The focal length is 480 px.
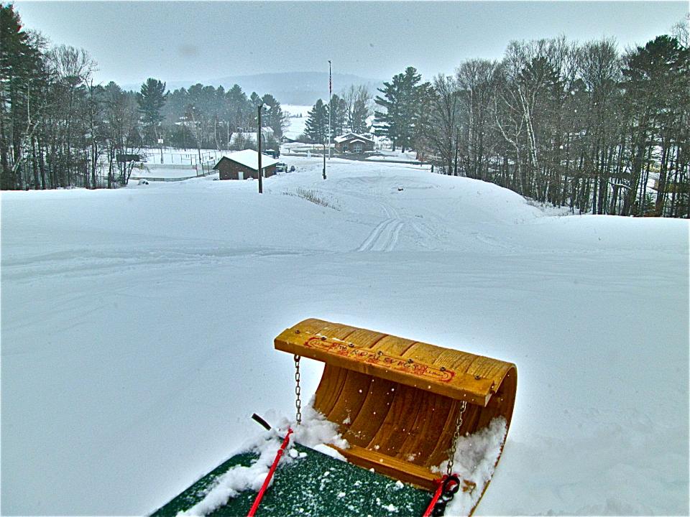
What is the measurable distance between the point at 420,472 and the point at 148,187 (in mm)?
24895

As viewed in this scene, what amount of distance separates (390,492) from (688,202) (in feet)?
92.1

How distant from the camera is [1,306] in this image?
5.82 metres

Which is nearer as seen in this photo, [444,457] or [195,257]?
[444,457]

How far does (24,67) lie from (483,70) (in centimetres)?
3318

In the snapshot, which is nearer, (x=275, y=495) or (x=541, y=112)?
(x=275, y=495)

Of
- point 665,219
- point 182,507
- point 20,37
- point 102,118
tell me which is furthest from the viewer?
point 102,118

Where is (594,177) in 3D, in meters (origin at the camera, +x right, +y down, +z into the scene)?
(15.28, -5.01, 29.25)

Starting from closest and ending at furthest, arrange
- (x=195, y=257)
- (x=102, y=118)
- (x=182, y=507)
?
(x=182, y=507) < (x=195, y=257) < (x=102, y=118)

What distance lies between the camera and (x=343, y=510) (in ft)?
8.79

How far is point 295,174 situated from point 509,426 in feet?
112

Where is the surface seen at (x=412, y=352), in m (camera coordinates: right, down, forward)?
(0.45, 0.63, 3.19)

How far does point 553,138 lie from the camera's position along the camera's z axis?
31.3 meters

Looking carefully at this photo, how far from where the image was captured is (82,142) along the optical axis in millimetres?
35062

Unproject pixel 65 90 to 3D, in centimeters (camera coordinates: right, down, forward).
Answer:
(-1934, -1160, 3294)

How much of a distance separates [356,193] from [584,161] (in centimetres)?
1522

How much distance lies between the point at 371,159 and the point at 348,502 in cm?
5427

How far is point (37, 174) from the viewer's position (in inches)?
1293

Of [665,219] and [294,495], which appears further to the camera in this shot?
[665,219]

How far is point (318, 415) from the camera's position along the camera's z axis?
12.0ft

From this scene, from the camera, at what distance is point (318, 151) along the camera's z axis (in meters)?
65.1

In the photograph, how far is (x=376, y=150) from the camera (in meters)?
63.4

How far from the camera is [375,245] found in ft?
44.8
